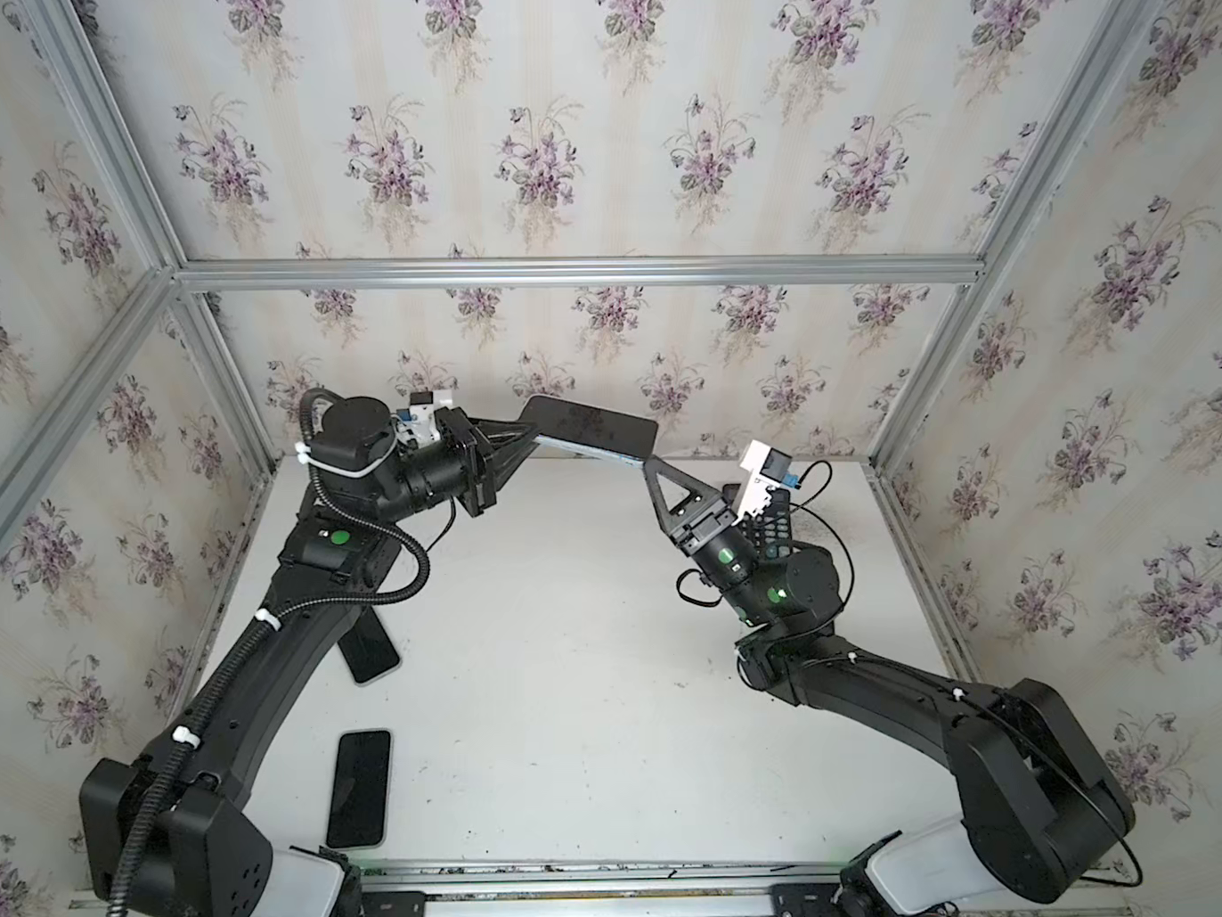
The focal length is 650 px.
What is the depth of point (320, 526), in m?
0.56
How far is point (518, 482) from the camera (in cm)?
66.9
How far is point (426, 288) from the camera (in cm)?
106.4
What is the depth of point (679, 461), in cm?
127.3
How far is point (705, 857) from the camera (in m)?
0.80
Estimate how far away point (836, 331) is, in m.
1.11
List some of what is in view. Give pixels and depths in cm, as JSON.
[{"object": "black phone", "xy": [358, 801], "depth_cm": 82.0}]
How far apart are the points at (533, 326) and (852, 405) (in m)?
0.61
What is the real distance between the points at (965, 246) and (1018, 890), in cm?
90.5
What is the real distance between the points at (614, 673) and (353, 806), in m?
0.39
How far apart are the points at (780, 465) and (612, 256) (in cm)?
51.6
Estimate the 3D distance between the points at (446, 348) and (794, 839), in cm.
90.5
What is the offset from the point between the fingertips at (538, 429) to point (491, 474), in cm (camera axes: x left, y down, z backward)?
4.5, 5.0, 4.9
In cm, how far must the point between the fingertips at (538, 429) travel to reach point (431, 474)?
13.3
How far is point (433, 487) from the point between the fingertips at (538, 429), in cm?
13.7
